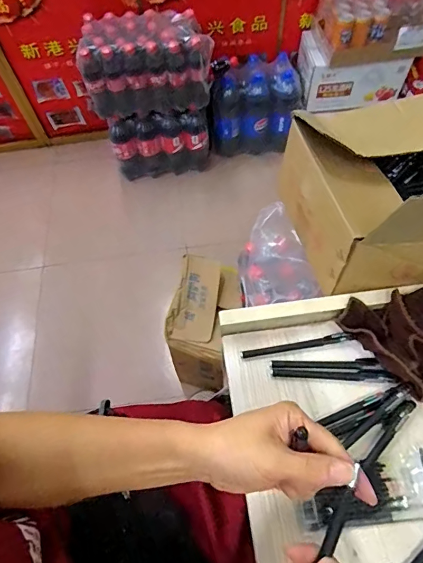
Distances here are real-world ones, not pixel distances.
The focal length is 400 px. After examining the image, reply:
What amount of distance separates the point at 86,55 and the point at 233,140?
57.6cm

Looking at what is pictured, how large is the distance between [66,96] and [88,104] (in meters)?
0.082

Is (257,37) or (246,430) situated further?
(257,37)

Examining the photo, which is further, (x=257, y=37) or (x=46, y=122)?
(x=46, y=122)

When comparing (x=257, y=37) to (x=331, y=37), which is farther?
(x=257, y=37)

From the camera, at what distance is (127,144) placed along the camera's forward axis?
130.5 centimetres

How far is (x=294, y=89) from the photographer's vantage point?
50.94 inches

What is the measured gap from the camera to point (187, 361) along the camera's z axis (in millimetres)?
962

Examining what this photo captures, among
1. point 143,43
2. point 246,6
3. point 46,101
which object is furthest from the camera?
point 46,101

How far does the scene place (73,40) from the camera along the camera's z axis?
1.202 meters

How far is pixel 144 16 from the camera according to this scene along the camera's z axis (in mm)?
1067

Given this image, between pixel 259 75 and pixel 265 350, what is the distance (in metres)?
1.081

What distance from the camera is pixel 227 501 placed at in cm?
53.5

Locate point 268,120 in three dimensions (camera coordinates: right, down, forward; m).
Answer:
(0.200, -0.571, 1.357)

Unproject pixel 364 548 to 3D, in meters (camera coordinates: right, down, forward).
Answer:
(0.143, 0.249, 0.389)

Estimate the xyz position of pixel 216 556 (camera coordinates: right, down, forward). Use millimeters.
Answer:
(7, 331, 504)

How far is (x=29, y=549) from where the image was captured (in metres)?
0.308

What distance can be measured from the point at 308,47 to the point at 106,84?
2.131 feet

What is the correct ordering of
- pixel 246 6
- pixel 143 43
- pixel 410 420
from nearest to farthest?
pixel 410 420
pixel 143 43
pixel 246 6

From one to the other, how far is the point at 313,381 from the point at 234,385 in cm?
9.1

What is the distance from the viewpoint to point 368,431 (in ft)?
1.415

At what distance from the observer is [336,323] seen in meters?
0.478

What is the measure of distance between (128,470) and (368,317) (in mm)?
302
